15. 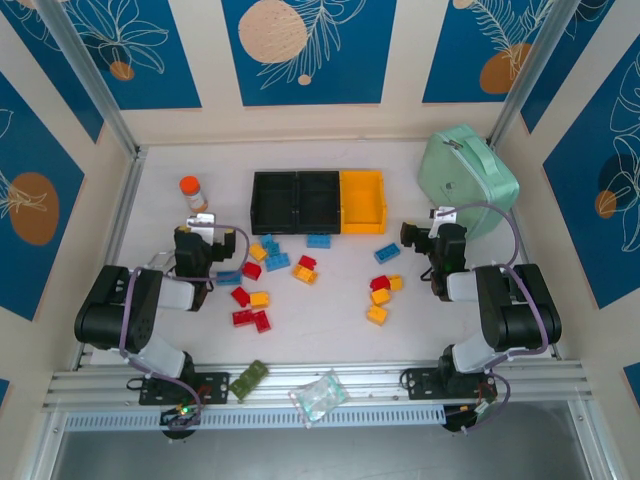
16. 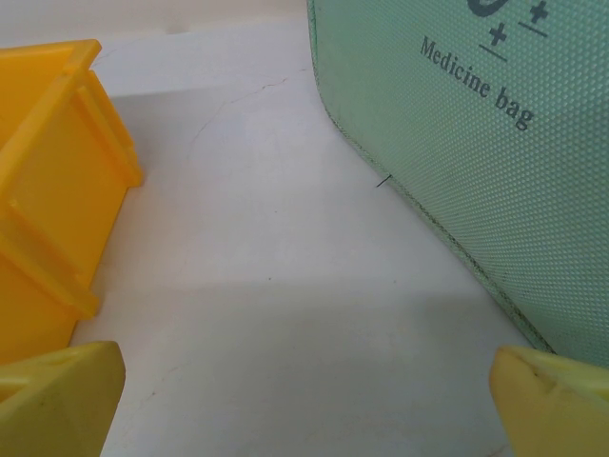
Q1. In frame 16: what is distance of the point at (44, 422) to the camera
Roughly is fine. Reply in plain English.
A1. The picture puts the point at (44, 422) at a depth of 68 mm.

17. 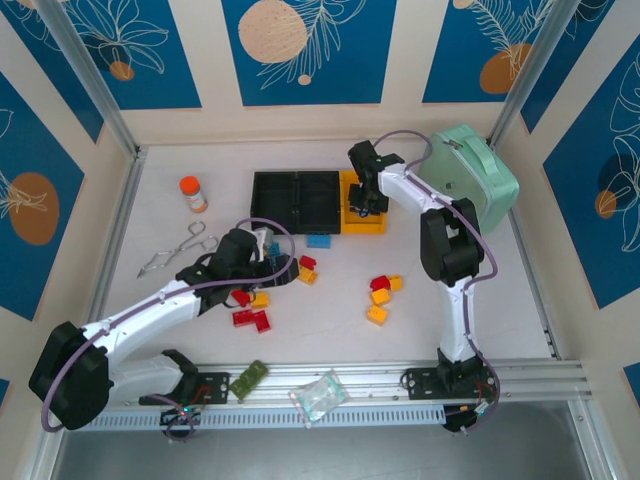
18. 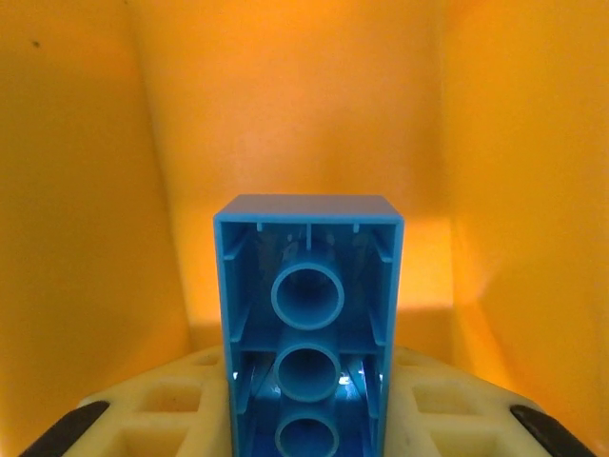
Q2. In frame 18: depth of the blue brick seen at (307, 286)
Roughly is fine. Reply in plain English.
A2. As far as I can tell, the blue brick seen at (307, 286) is 83 mm from the camera.

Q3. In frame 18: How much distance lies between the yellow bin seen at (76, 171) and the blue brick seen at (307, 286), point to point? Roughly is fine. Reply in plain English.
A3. The real-world distance between the yellow bin seen at (76, 171) and the blue brick seen at (307, 286) is approximately 60 mm.

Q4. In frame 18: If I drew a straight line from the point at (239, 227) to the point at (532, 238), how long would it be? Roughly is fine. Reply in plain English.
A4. distance from the point at (239, 227) to the point at (532, 238) is roughly 65 mm

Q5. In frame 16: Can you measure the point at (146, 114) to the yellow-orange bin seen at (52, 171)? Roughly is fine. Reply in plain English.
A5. Measured in 3D, the distance from the point at (146, 114) to the yellow-orange bin seen at (52, 171) is 147 mm.

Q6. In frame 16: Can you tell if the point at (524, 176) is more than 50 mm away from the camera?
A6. yes

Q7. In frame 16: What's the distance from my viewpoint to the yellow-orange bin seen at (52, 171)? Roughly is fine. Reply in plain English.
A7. The distance between the camera and the yellow-orange bin seen at (52, 171) comes out to 159 mm.

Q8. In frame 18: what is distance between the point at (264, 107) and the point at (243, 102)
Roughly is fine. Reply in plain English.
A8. The vector from the point at (264, 107) to the point at (243, 102) has a length of 7 mm.

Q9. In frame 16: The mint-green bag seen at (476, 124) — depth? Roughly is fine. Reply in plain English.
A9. The mint-green bag seen at (476, 124) sits 127 mm from the camera.

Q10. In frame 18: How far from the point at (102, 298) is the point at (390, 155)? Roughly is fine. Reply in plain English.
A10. The real-world distance between the point at (390, 155) and the point at (102, 298) is approximately 91 mm.

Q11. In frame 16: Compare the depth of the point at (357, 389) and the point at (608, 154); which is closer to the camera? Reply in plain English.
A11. In the comparison between the point at (357, 389) and the point at (608, 154), the closer to the camera is the point at (608, 154).

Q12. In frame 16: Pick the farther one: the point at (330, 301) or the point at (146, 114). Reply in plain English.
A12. Of the two, the point at (330, 301) and the point at (146, 114), the farther is the point at (146, 114).

